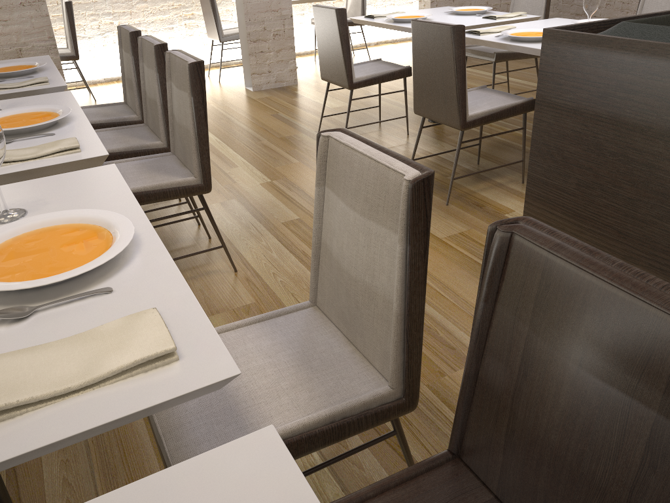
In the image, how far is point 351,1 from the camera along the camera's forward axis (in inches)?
267

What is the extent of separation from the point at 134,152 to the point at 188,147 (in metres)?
0.49

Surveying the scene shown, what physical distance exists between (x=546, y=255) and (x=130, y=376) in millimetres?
586

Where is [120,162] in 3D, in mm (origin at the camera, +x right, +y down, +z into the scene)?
(-921, -279, 2491)

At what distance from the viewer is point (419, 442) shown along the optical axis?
5.38 feet

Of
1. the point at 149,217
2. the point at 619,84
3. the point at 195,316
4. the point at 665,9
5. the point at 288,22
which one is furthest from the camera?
the point at 288,22

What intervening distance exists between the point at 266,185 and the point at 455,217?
1155mm

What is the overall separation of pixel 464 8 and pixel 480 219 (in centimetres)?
218

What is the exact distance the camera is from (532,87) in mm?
5304

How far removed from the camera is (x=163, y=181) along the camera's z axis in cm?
229

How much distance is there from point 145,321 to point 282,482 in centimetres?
36

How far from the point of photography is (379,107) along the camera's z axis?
14.6 ft

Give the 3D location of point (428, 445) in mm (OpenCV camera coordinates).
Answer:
(262, 612, 1630)

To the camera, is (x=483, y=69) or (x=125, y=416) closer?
(x=125, y=416)

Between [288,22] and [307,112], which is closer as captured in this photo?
[307,112]

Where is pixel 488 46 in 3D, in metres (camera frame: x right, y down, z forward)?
(0.84, -0.99, 3.18)

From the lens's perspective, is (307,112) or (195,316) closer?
(195,316)

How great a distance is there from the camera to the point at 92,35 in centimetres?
615

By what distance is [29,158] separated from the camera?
64.7 inches

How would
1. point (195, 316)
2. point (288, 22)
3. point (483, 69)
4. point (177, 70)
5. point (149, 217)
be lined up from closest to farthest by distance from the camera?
1. point (195, 316)
2. point (177, 70)
3. point (149, 217)
4. point (288, 22)
5. point (483, 69)

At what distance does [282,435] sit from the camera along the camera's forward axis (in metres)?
1.07

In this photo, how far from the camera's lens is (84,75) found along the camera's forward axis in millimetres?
6260

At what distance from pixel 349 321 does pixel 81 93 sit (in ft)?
18.2
